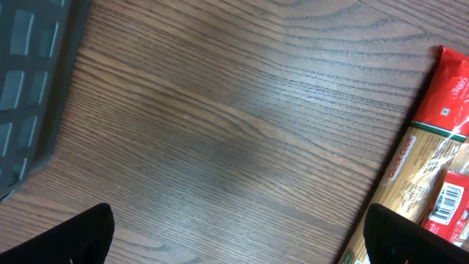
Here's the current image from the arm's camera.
(1) sideways and vertical correction to aim the gripper at the red packet near (445, 221) (m)?
Solution: About 0.17 m right and 0.07 m down.
(2) Along the approach axis only, how far from the fingertips to the white printed label near (450, 195) (m)?
Solution: Estimated 0.07 m.
(3) How much reach is still needed along the approach axis to get level with the package near (437, 133) (m)?
Solution: Estimated 0.11 m.
(4) State the lateral offset of the package near (437, 133) with respect to the gripper tips. [m]
Solution: Approximately 0.17 m right.
(5) Would a 0.03 m advance of the TCP along its approach vector fall short of the red packet near (445, 221)?
Solution: yes
(6) How far is the white printed label near (450, 195) laterally from where the fingertips are (m)?
Solution: 0.17 m right, approximately.
